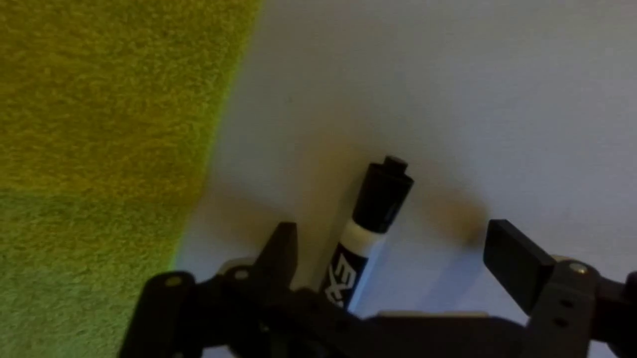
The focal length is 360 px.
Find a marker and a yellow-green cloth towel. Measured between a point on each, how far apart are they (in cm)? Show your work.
Marker: at (388, 183), depth ≈ 14.3 cm
Yellow-green cloth towel: at (118, 66), depth ≈ 12.7 cm
Offset across the image ≈ 10.5 cm
Depth offset = 14.3 - 12.7 = 1.6 cm
Distance = sqrt(offset across the image^2 + depth offset^2) = sqrt(10.5^2 + 1.6^2) = 10.6 cm
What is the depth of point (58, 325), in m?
0.158
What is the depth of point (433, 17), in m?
0.137
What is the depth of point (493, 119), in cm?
15.4
